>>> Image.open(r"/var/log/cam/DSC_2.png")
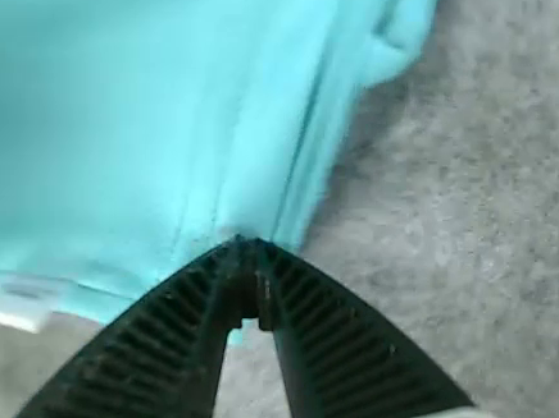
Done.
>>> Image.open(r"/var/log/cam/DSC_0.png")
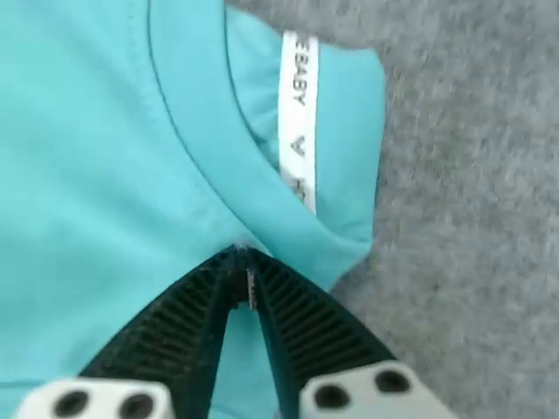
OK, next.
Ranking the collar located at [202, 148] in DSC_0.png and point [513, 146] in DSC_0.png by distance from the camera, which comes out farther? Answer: point [513, 146] in DSC_0.png
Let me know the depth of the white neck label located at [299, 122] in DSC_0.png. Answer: 137 mm
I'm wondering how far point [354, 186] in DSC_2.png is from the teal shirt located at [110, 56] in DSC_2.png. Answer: 64 mm
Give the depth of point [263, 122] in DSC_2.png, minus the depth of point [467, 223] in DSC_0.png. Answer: -29 mm
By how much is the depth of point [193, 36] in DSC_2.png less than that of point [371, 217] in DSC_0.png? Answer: 21 mm
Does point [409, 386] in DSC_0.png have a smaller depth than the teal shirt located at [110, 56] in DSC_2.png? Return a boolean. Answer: true
